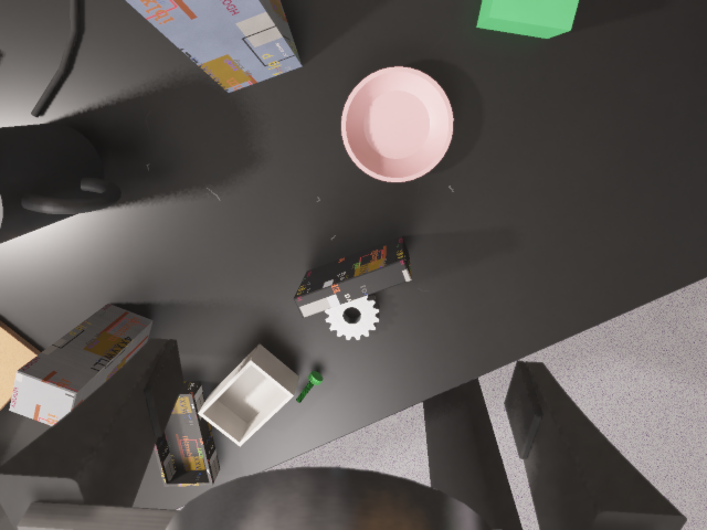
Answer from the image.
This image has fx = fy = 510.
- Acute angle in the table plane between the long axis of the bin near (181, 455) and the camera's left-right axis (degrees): 84 deg
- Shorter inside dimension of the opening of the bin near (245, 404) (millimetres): 39 mm
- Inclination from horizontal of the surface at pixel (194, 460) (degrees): 0 deg
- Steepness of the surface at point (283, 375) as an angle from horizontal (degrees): 90 deg
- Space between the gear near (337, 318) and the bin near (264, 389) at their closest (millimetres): 56 mm
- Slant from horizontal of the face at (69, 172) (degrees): 90 deg
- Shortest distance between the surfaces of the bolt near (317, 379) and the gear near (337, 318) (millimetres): 43 mm
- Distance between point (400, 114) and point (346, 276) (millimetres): 119 mm
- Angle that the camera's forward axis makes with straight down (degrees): 19 deg
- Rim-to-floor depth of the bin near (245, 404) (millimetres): 25 mm
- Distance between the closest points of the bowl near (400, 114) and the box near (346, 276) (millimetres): 44 mm
